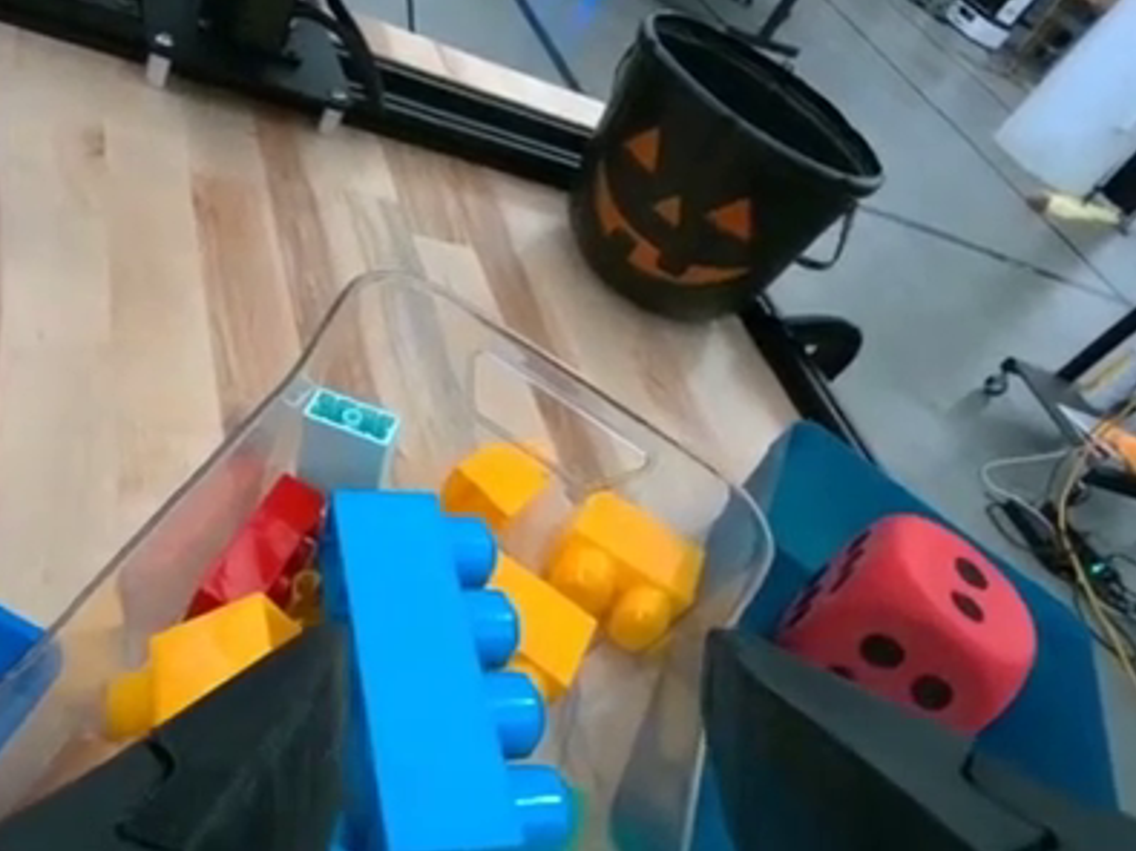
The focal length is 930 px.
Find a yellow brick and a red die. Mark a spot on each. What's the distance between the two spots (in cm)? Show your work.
Yellow brick: at (501, 475), depth ≈ 40.4 cm
Red die: at (910, 619), depth ≈ 38.8 cm
Offset in the image plane ≈ 18.1 cm
Depth offset = 40.4 − 38.8 = 1.6 cm
Distance = √(offset in the image plane² + depth offset²) = √(18.1² + 1.6²) = 18.2 cm
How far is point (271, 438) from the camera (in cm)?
31.0
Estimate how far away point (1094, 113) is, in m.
4.516
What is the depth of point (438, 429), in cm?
41.9
